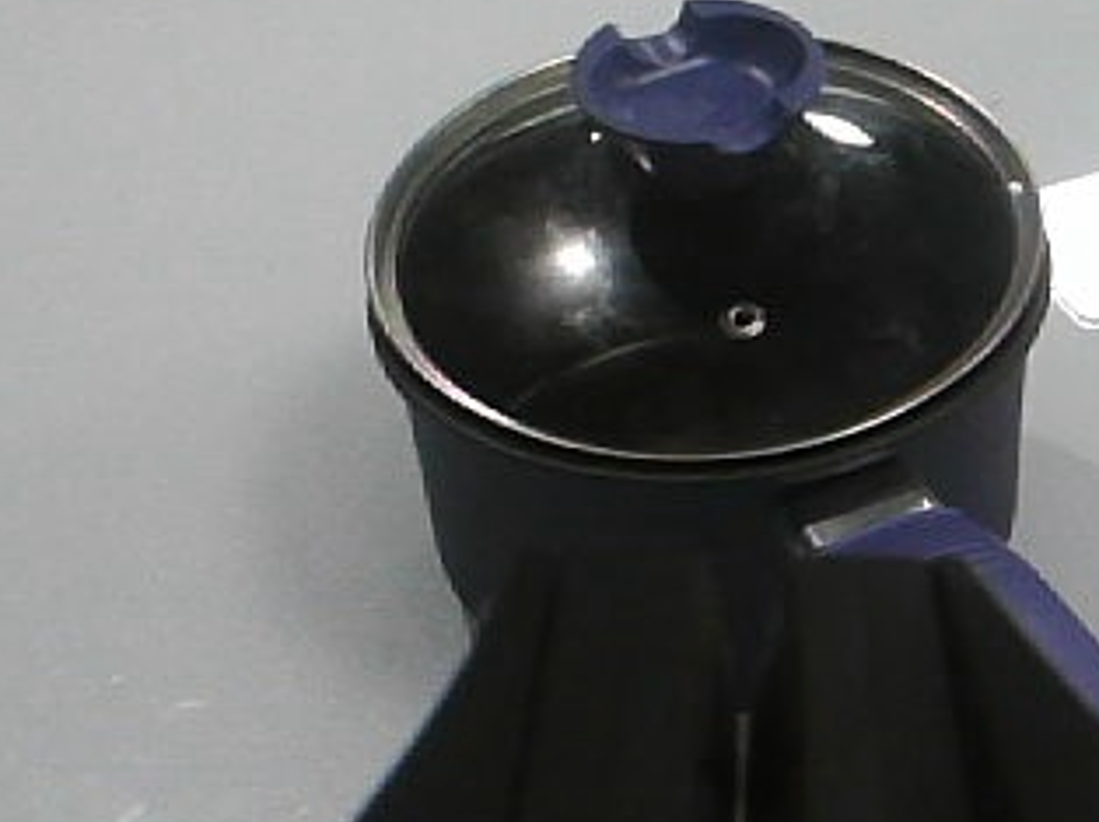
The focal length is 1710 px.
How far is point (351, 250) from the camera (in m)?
0.60
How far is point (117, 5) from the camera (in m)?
0.77
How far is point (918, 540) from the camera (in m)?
0.35
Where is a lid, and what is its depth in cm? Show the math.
Position in the image: (722, 236)
Edge pixels: (368, 254), (1038, 207)
Apparent span = √((1038 - 368)² + (254 - 207)²) = 672 px
Physical span ≈ 17.0 cm
Depth = focal length × physical span / apparent span = 1710 × 17.0 / 672 = 43.3 cm
